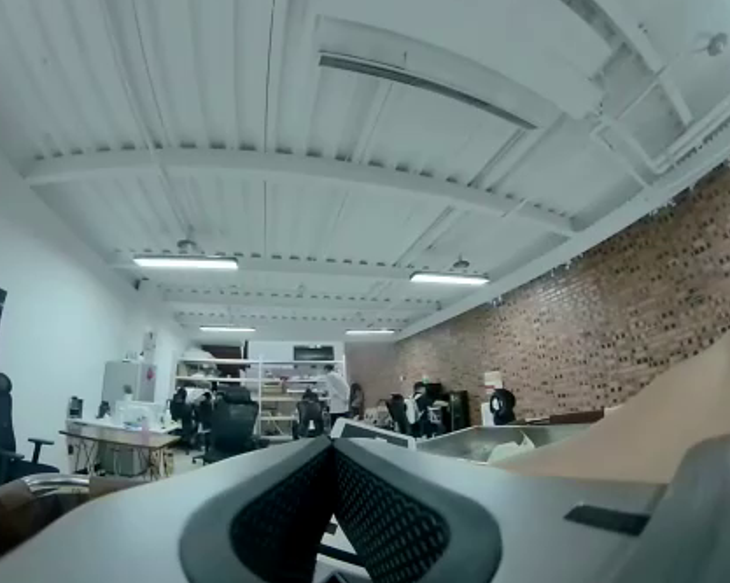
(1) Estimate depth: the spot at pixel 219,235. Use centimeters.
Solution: Approximately 278.4 centimeters
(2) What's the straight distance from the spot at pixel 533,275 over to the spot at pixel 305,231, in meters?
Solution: Approximately 3.339 meters
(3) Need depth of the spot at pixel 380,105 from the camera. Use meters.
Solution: Approximately 1.612 meters
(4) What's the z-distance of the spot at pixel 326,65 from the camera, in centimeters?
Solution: Approximately 111.9 centimeters
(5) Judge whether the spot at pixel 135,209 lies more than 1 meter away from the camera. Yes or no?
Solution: Yes
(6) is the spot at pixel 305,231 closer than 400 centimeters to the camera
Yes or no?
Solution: Yes
